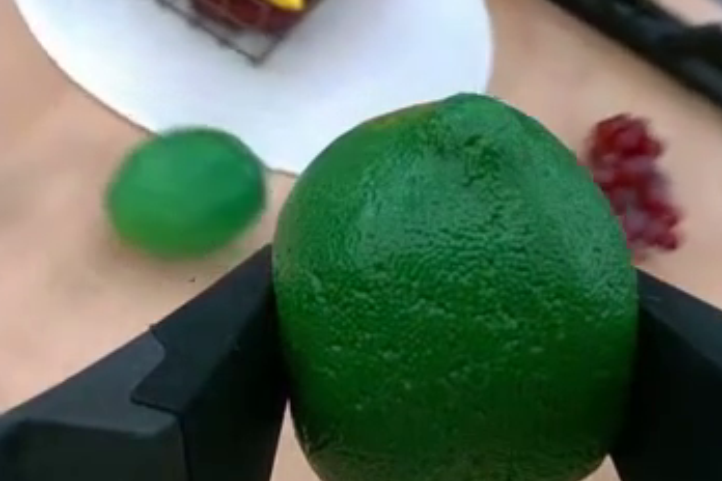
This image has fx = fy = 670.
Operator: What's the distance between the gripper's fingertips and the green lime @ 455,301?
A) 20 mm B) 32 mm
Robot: B
